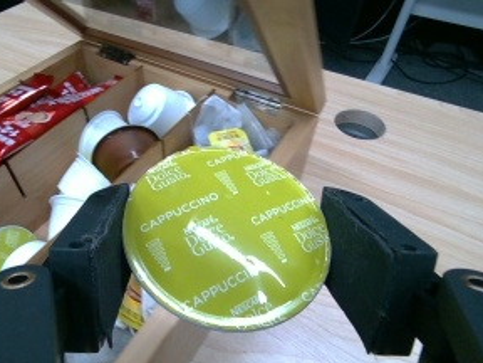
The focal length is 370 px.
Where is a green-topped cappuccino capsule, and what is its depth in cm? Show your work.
Location: (227, 239)
Opposite edges: (124, 239), (327, 239)
Span in the image = 327 − 124 = 203 px
Physical span ≈ 4.6 cm
Depth = focal length × physical span ÷ span in the image = 370 × 4.6 ÷ 203 = 8.4 cm
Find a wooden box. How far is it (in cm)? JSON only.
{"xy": [192, 63], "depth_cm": 27.3}
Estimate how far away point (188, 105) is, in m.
0.28
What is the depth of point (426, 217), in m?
0.29
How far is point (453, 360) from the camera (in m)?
0.06
